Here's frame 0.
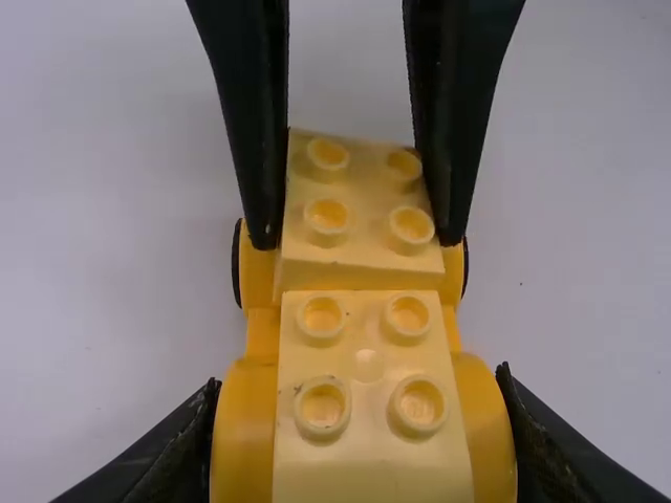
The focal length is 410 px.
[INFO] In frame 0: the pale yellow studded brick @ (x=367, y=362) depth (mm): 75
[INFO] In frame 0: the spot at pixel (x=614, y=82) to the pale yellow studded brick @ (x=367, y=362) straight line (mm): 214
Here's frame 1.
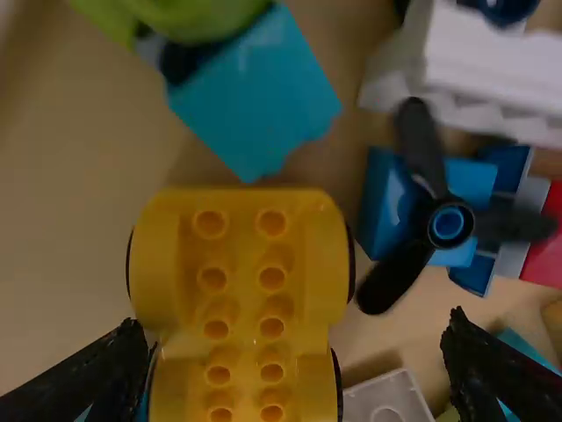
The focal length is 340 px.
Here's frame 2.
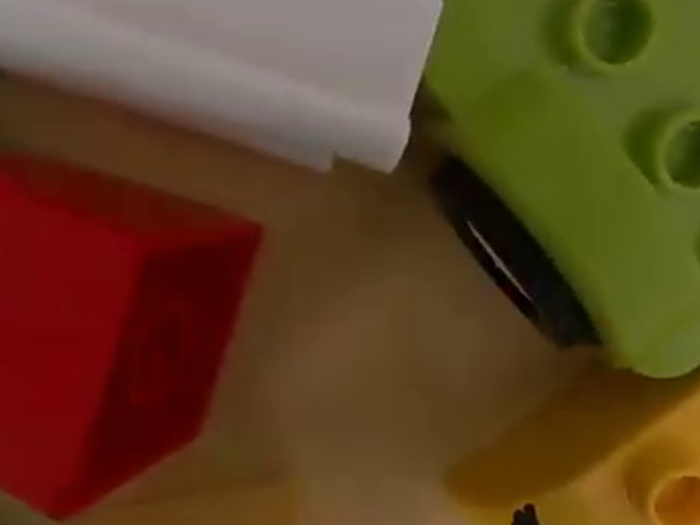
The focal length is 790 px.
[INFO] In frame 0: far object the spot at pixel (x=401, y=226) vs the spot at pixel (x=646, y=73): spot at pixel (x=646, y=73)
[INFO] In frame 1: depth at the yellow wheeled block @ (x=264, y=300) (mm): 89
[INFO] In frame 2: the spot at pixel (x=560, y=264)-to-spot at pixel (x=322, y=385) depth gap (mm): 23
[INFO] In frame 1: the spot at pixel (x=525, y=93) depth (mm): 74
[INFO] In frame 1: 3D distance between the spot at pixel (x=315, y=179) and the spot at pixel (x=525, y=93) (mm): 61
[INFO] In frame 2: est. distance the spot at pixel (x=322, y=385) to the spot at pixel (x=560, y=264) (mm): 40
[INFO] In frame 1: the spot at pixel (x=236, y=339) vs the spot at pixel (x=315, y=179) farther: spot at pixel (x=315, y=179)
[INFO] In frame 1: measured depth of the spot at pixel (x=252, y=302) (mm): 89
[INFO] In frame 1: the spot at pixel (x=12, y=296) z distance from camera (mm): 119
